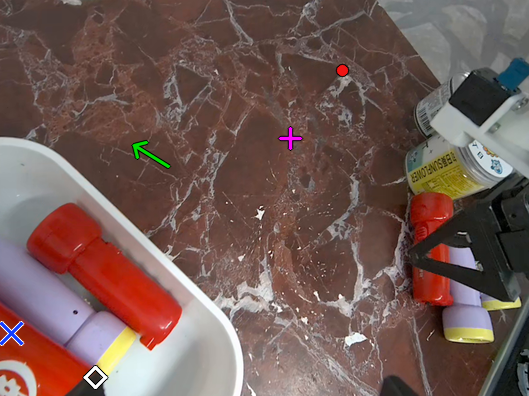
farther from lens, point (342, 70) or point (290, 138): point (342, 70)
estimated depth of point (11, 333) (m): 0.170
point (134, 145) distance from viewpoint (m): 0.305
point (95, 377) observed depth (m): 0.086
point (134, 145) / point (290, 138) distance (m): 0.179
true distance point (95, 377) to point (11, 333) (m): 0.132
